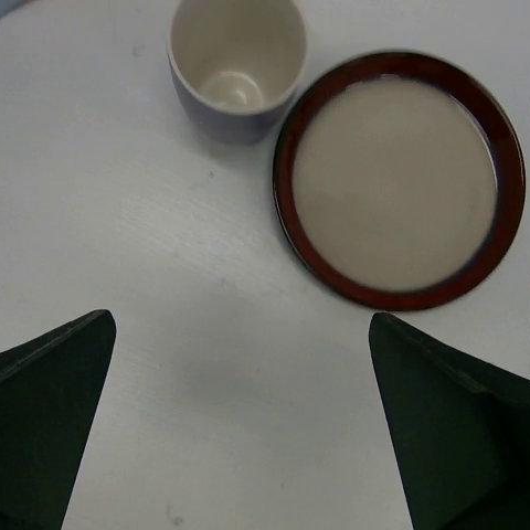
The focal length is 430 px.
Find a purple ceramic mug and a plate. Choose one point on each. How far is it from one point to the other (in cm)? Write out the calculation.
Purple ceramic mug: at (235, 50), depth ≈ 31.2 cm
Plate: at (400, 162), depth ≈ 35.0 cm
Difference across the image ≈ 15.1 cm
Depth difference = 35.0 − 31.2 = 3.8 cm
Total distance = √(difference across the image² + depth difference²) = √(15.1² + 3.8²) = 15.6 cm
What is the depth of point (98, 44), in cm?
33.3
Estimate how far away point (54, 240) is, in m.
0.33
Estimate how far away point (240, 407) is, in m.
0.34
